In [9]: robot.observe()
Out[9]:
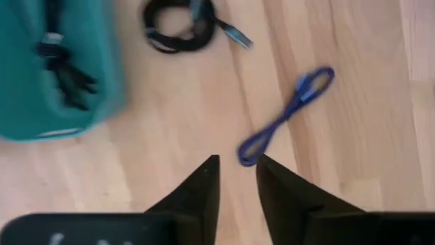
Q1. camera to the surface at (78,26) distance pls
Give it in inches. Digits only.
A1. 11.8

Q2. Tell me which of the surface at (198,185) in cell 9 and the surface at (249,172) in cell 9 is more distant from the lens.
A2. surface at (249,172) in cell 9

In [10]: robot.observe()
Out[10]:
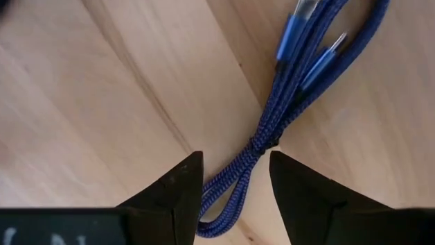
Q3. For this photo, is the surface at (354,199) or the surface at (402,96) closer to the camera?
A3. surface at (354,199)

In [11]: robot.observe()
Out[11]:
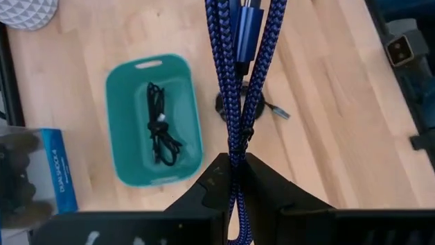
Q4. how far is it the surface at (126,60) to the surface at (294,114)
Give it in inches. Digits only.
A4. 14.1

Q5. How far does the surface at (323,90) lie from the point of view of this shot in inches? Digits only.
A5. 16.4

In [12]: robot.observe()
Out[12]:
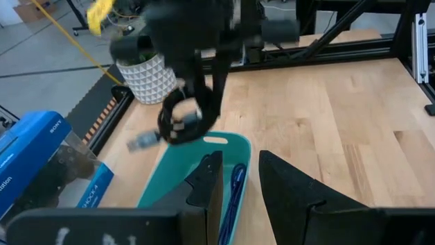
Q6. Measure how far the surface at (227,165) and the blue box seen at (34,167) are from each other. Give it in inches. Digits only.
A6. 12.2

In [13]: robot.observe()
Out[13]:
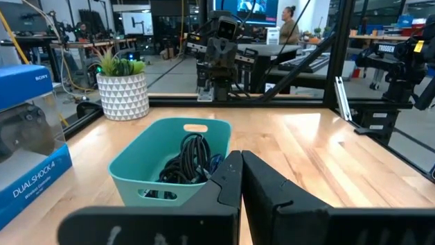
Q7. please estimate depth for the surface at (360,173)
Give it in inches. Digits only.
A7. 16.2

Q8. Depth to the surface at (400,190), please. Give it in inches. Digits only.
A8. 14.5

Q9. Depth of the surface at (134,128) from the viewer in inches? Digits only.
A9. 23.6

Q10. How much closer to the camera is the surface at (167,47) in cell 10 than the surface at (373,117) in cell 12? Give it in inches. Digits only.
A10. 13.7

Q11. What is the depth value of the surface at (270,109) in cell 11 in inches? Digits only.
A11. 16.8

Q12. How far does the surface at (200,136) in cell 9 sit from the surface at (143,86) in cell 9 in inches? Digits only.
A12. 4.1

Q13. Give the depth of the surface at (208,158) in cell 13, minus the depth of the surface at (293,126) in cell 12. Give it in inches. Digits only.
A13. -4.5

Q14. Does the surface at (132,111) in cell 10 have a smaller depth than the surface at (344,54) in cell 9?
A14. yes

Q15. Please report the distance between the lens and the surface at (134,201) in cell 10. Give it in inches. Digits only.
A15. 2.5

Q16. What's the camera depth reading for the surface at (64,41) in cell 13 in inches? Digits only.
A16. 169.9

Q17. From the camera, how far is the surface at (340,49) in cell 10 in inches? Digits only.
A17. 4.2

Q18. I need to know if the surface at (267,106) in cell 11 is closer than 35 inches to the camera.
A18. yes

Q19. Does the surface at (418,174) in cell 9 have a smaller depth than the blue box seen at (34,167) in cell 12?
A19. yes

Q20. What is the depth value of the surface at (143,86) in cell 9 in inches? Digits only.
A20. 12.1

